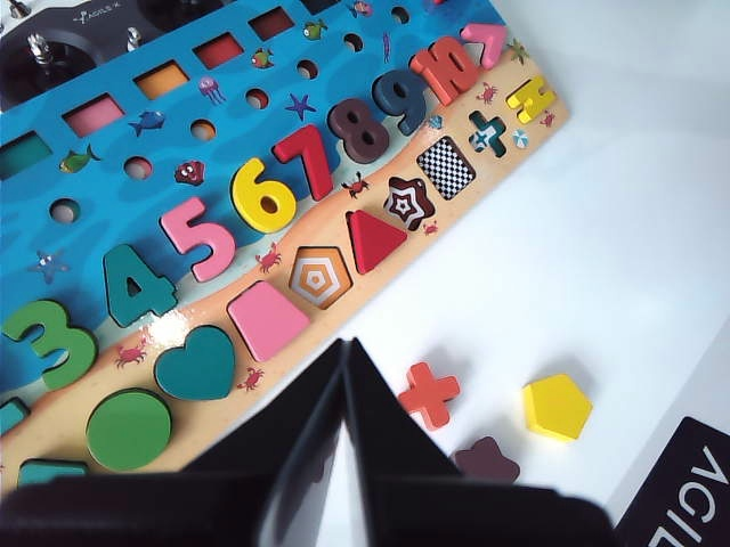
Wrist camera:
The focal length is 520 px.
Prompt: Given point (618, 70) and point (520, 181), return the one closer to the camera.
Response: Point (520, 181)

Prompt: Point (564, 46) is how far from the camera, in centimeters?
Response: Around 43.9 centimetres

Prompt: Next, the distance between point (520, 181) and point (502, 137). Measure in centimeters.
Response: Around 3.5 centimetres

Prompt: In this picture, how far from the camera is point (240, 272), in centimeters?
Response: Around 28.4 centimetres

